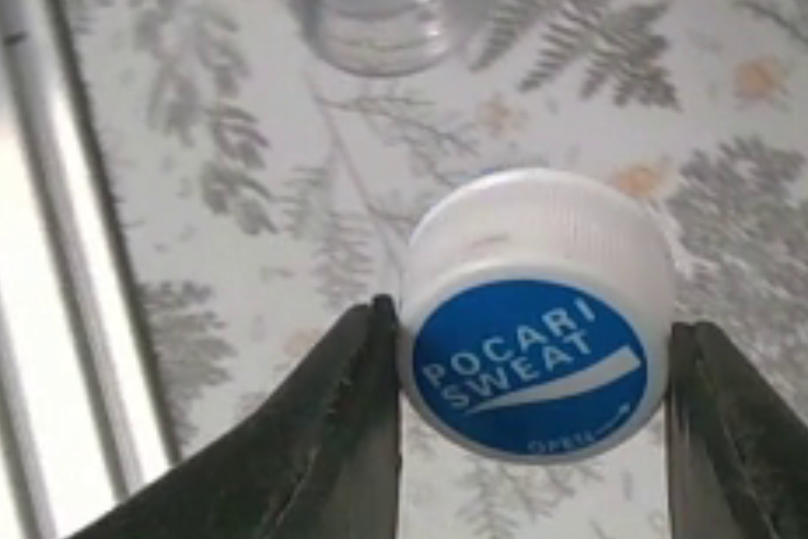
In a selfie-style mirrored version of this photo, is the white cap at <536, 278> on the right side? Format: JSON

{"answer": "no"}

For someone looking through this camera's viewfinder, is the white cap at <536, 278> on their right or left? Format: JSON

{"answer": "right"}

